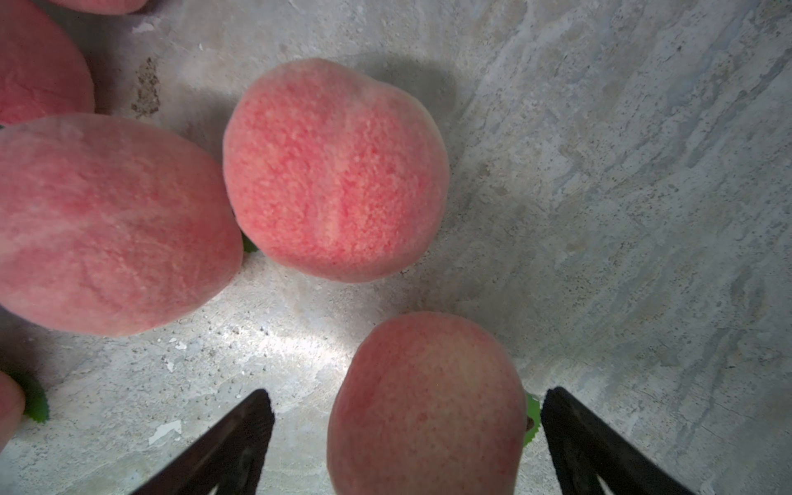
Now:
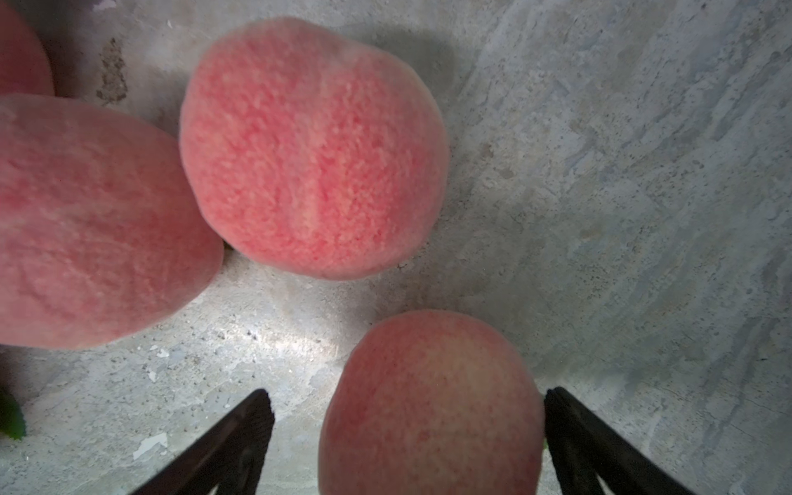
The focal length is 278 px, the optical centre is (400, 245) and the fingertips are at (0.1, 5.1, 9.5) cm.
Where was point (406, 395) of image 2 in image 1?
[408, 382]
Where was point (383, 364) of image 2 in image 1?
[387, 356]
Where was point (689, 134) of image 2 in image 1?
[665, 161]
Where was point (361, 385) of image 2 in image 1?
[368, 375]
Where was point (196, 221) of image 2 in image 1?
[223, 227]
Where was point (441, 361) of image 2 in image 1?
[439, 355]
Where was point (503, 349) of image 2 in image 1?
[491, 348]
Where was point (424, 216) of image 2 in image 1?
[427, 230]
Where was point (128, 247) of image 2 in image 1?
[168, 248]
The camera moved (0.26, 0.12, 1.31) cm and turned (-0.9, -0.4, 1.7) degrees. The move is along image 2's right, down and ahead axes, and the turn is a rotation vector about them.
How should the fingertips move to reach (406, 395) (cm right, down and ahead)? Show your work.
Match in image 1: (408, 382)
Lens distortion: small
Corrected for the turn = (408, 382) rotated by (0.9, 0.4, -1.7) degrees = (414, 376)
Parallax in y = 376 − 395 = -19 px
Pixels from centre = 376 − 245 = 131 px
Depth = (focal length × move down − pixels from centre × move ahead) ÷ parallax = (278 × 0.12 − 131 × 1.31) ÷ (-19) = (33.36 − 171.61) ÷ (-19) = -138.25 ÷ (-19) = 7.3 cm
Right of the camera ≈ 0.2 cm
Down from the camera ≈ 3.7 cm
Offset = (right, down, depth) − fingertips = (0.2, 3.7, 7.3) − (0.1, 5.1, 9.5) = (0.1, -1.4, -2.2) cm
Between the fingers? no
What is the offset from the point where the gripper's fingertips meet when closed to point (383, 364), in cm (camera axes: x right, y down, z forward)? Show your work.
Match in image 1: (387, 356)
Lens distortion: small
Corrected for the turn = (387, 356) rotated by (0.9, 0.4, -1.7) degrees = (392, 351)
Parallax in y = 351 − 364 = -13 px
Pixels from centre = 351 − 245 = 106 px
Depth = (focal length × move down − pixels from centre × move ahead) ÷ parallax = (278 × 0.12 − 106 × 1.31) ÷ (-13) = (33.36 − 138.86) ÷ (-13) = -105.5 ÷ (-13) = 8.1 cm
Right of the camera ≈ -0.5 cm
Down from the camera ≈ 3.3 cm
Offset = (right, down, depth) − fingertips = (-0.5, 3.3, 8.1) − (0.1, 5.1, 9.5) = (-0.6, -1.8, -1.4) cm
Between the fingers? no
